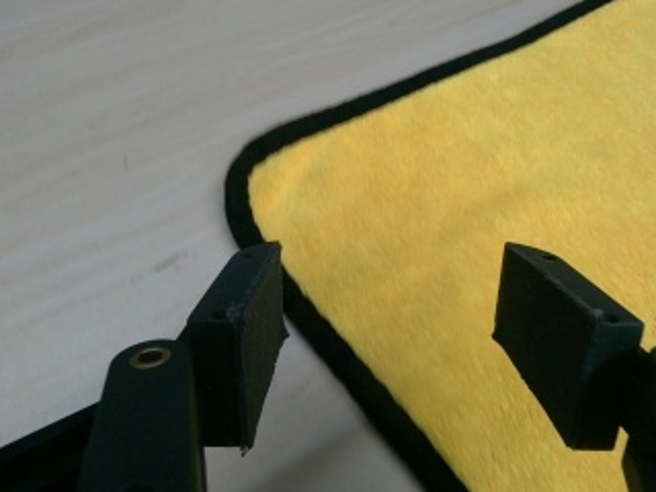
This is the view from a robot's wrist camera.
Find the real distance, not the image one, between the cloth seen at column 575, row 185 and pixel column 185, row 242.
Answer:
6.7 inches
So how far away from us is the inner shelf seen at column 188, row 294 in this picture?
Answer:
There isn't an inner shelf in this view.
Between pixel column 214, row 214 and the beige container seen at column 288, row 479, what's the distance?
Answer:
I can't answer that: there isn't a beige container in the photo.
